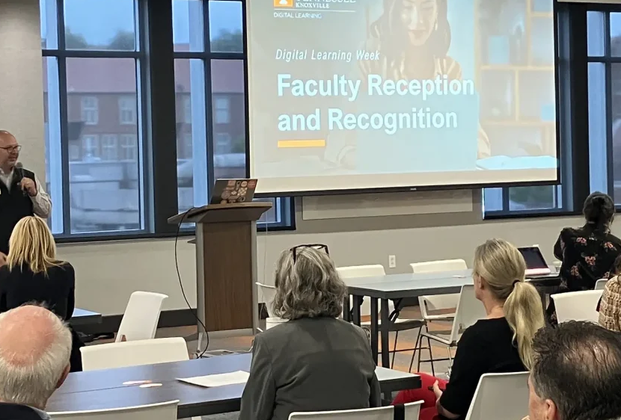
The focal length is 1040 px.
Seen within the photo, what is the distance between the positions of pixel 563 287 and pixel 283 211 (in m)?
4.09

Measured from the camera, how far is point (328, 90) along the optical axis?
1035 cm

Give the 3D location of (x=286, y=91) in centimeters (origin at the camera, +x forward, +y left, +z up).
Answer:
(1008, 23, 115)

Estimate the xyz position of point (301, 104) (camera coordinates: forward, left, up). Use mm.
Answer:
(10176, 85, 1038)

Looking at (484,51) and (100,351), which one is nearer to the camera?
(100,351)

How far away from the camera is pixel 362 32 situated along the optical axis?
34.4 ft

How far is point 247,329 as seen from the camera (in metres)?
8.24

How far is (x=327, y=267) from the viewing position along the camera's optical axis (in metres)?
3.68

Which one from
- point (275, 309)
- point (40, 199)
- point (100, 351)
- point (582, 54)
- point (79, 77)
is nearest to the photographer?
point (275, 309)

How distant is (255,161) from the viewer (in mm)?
9892

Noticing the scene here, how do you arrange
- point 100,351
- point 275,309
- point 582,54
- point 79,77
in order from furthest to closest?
point 582,54 → point 79,77 → point 100,351 → point 275,309

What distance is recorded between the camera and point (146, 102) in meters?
10.0

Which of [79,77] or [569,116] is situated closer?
[79,77]

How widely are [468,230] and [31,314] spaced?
30.5 ft

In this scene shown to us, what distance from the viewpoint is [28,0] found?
28.7 feet

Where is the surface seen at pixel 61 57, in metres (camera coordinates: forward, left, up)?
(9.67, 2.33, 1.43)

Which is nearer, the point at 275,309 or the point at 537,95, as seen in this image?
the point at 275,309

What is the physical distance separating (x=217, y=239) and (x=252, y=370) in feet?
15.0

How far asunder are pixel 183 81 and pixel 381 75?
2030 mm

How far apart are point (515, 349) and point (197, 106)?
6.69m

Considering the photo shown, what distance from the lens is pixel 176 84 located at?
33.3 feet

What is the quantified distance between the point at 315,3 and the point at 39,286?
222 inches

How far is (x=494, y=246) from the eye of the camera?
4.37 metres
